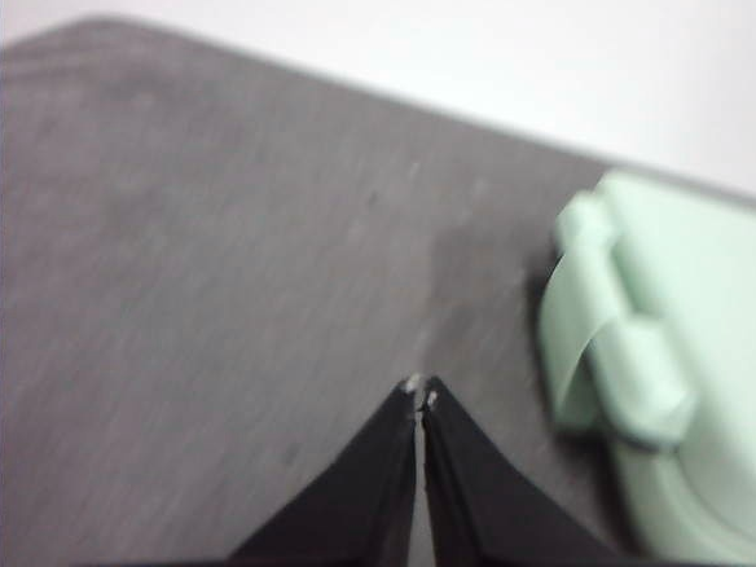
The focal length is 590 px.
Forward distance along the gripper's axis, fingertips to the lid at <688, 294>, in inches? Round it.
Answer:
6 in
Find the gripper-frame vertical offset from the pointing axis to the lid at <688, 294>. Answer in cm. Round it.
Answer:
Down: 4 cm
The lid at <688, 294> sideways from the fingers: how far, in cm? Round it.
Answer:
Right: 12 cm
